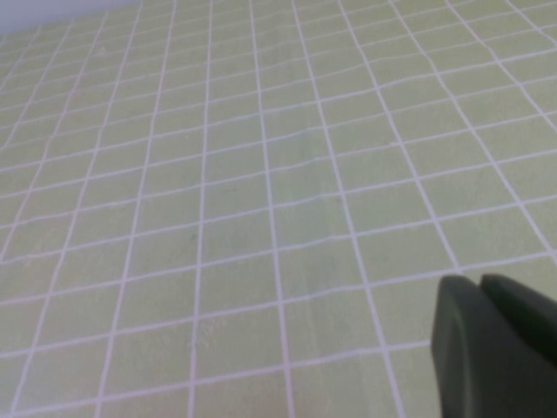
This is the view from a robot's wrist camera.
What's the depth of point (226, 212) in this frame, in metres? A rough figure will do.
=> Roughly 0.38 meters.
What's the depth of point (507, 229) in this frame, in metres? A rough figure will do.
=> Roughly 0.31 meters.
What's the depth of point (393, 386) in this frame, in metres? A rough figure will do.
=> Roughly 0.25 meters.
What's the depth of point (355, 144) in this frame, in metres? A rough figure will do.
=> Roughly 0.40 meters.
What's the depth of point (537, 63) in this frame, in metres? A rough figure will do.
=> Roughly 0.43 meters.
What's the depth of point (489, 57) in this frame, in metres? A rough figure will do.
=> Roughly 0.46 meters.
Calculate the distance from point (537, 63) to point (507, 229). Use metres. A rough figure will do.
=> Roughly 0.20 meters.
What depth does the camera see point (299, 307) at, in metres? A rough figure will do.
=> Roughly 0.30 meters.
